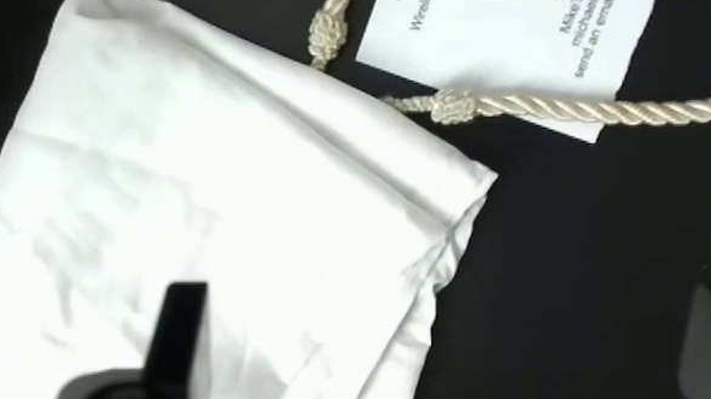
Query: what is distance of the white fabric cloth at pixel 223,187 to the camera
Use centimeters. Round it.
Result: 46 centimeters
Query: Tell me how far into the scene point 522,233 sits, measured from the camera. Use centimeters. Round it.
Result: 47 centimeters
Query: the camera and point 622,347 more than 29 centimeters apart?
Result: yes
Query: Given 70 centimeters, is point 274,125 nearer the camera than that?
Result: yes
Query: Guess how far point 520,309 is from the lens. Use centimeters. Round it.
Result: 47 centimeters
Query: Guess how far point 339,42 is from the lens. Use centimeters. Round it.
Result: 45 centimeters
